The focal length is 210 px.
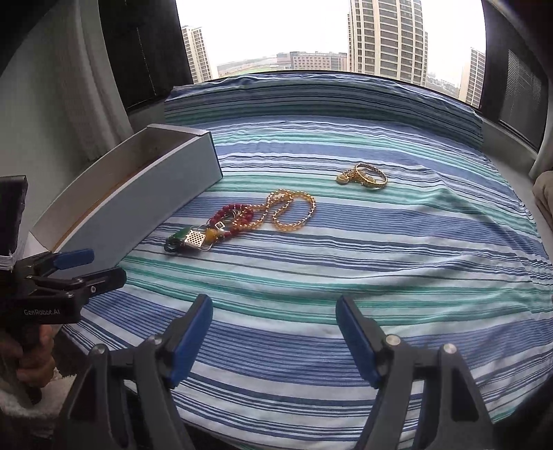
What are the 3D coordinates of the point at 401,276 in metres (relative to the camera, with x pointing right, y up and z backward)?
(0.156, -0.046, -0.224)

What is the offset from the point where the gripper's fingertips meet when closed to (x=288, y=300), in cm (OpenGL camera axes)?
(1.5, -3.2, -10.2)

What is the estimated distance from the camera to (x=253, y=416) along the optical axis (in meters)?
0.152

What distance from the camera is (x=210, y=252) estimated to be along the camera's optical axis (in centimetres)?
28.6

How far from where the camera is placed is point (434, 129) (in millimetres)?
486

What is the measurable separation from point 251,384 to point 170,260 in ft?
0.665

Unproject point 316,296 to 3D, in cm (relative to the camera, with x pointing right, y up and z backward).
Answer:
(4.7, -6.5, -22.9)

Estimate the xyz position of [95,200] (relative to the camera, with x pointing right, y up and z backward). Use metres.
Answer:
(-0.498, 0.105, -0.429)

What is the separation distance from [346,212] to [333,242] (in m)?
0.063

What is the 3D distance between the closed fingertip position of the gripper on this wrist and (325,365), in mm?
113

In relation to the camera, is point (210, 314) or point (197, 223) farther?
point (197, 223)

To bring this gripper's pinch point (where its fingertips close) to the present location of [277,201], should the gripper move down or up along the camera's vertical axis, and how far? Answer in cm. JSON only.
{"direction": "up", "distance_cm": 9.5}

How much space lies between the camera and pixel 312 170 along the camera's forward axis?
38.2 cm

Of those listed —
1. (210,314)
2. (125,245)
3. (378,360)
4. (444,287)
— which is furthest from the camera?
(125,245)

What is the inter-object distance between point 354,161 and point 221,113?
0.507 meters

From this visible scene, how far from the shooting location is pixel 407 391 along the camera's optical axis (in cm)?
4.4

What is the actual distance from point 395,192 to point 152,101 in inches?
40.58

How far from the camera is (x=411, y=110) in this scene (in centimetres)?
48.1

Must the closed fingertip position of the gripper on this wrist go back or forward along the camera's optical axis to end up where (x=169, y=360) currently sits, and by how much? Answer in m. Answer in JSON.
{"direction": "back", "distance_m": 0.063}

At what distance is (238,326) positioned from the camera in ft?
0.704

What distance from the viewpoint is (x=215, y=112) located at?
634 millimetres

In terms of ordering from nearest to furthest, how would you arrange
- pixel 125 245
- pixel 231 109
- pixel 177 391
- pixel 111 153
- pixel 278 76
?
pixel 177 391, pixel 125 245, pixel 111 153, pixel 278 76, pixel 231 109

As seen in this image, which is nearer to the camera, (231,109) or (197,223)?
(197,223)

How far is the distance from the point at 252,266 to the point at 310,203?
13.8 centimetres

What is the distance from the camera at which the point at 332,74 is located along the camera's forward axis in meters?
0.521

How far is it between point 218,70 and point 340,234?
0.852 m
